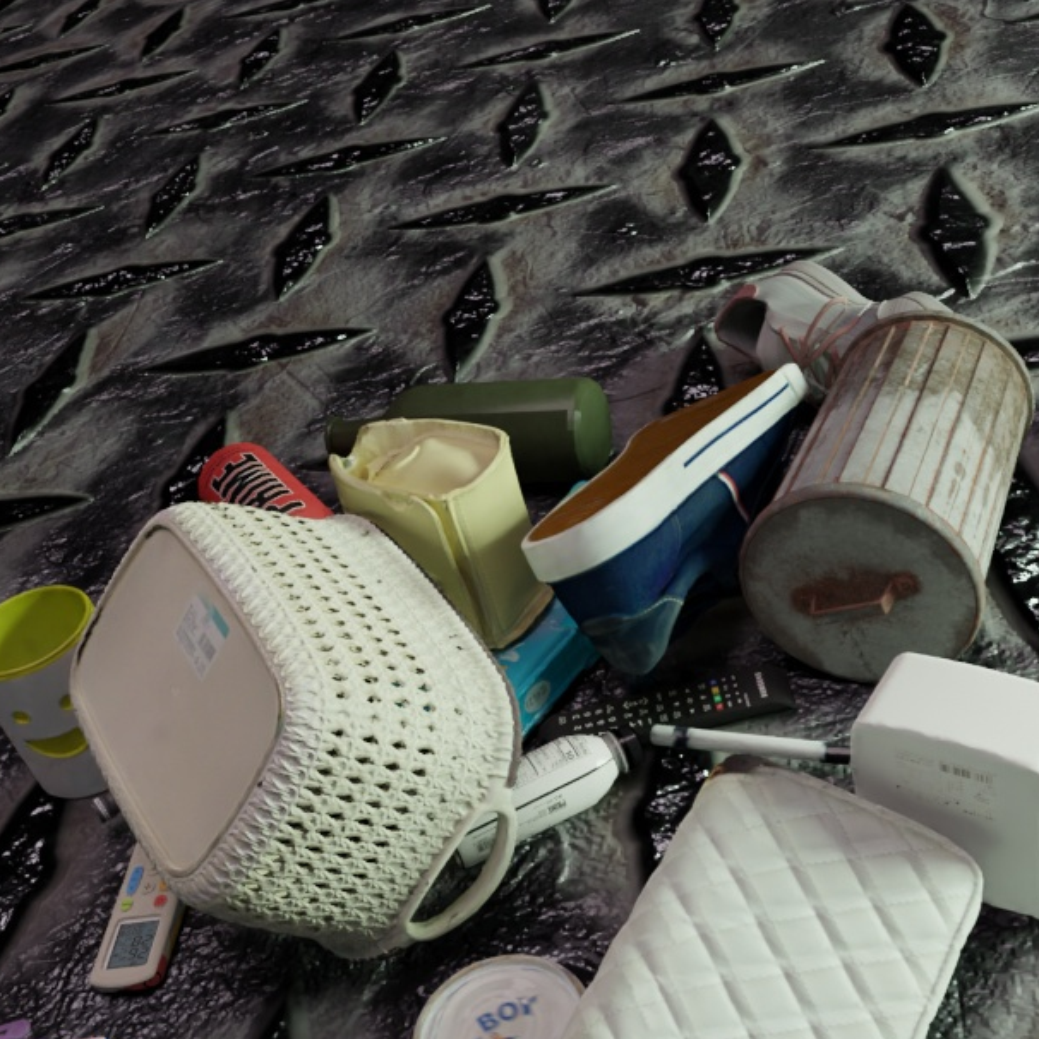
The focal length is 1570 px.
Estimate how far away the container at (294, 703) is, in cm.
80.8
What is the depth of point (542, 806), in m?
0.823
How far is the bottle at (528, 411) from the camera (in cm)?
111.5
